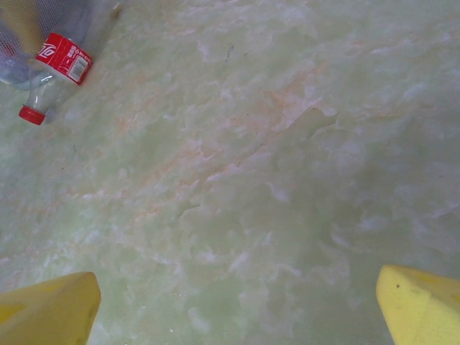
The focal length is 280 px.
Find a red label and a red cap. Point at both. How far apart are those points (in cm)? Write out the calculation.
Red label: at (62, 55), depth ≈ 39.3 cm
Red cap: at (31, 115), depth ≈ 40.3 cm
Gap across the image ≈ 9.8 cm
Depth gap = 40.3 − 39.3 = 1.0 cm
Distance = √(gap across the image² + depth gap²) = √(9.8² + 1.0²) = 9.9 cm
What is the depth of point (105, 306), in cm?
29.3
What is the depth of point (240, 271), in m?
0.25
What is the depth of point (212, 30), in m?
0.36
